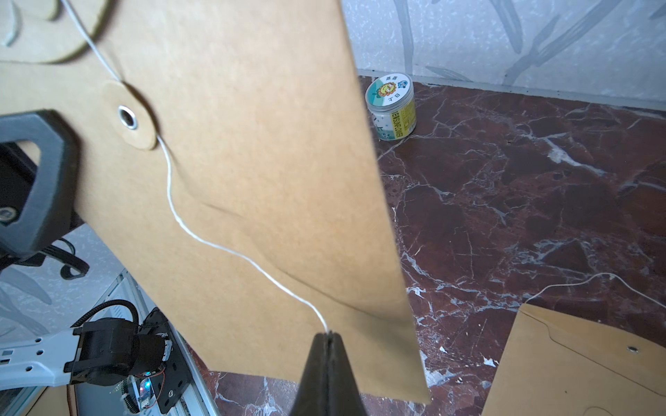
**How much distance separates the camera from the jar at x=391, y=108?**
41.2 cm.

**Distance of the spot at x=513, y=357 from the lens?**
27.5 cm.

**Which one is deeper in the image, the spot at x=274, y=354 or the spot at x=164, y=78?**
The spot at x=274, y=354.

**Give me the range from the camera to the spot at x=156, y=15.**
6.8 cm.

